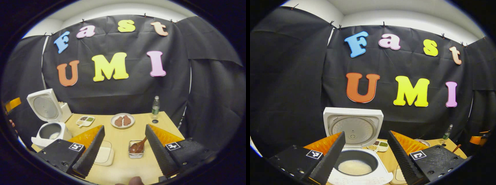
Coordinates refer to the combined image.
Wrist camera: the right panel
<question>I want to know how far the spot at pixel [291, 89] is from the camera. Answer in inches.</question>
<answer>19.1 inches</answer>
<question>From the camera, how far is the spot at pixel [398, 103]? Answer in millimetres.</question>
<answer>776 millimetres</answer>
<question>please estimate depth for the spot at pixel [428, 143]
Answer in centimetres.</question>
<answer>50.4 centimetres</answer>
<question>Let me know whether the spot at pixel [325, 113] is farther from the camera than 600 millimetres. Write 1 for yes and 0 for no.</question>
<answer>0</answer>
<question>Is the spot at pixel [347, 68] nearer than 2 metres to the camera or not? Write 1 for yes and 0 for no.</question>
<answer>1</answer>
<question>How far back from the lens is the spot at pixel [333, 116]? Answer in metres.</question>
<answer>0.277 metres</answer>
